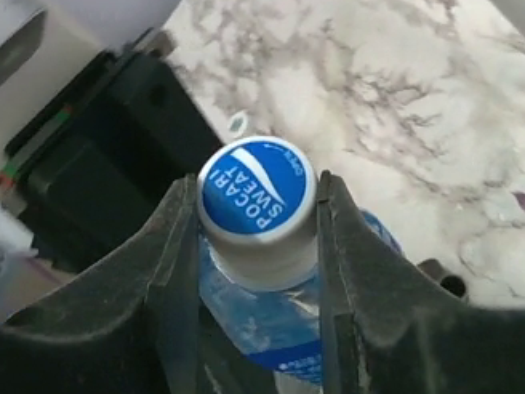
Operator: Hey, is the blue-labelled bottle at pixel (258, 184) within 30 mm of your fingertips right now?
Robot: Yep.
